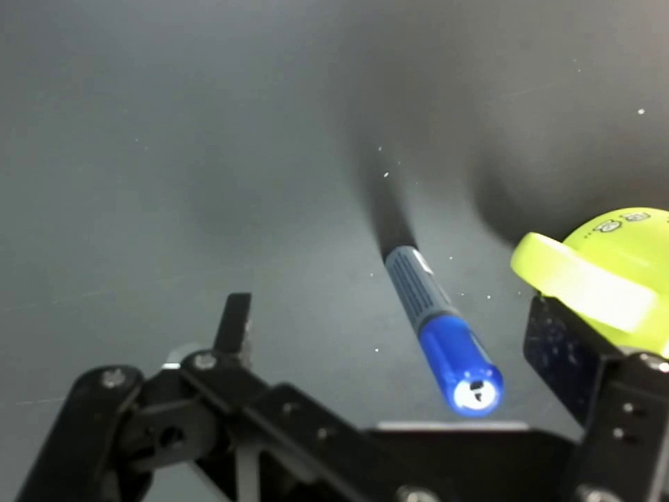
The segment joining the blue marker at x=440, y=332 and the surface at x=257, y=183 has a length of 127 millimeters.
The distance separating the surface at x=565, y=269 and the surface at x=263, y=77 is roughly 155 millimeters.
Out of the blue marker at x=440, y=332 and the surface at x=263, y=77, the one further from the camera is the surface at x=263, y=77.
The difference in camera distance, the surface at x=257, y=183 minus the surface at x=565, y=269, is 51 millimeters.
The surface at x=585, y=150 has a depth from the camera of 255 millimeters.
